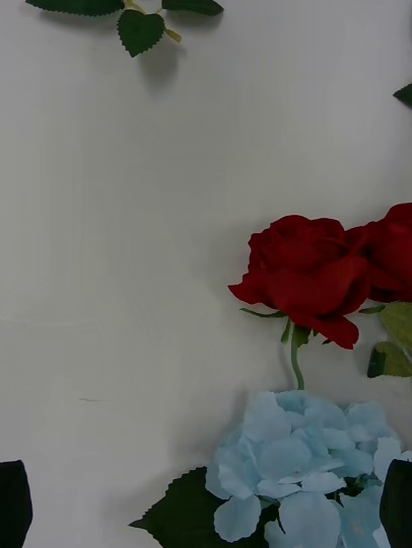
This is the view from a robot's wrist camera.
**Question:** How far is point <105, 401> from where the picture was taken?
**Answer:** Roughly 27.4cm.

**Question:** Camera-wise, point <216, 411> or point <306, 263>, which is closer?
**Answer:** Point <306, 263>.

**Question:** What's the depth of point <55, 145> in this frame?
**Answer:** Roughly 26.3cm.

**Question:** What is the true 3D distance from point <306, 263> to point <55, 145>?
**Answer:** Roughly 18.1cm.

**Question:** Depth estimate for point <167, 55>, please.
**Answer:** Roughly 27.7cm.

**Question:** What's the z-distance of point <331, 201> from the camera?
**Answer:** Roughly 30.3cm.

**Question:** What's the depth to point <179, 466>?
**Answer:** Roughly 28.5cm.

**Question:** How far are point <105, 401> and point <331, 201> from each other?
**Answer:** Roughly 22.1cm.

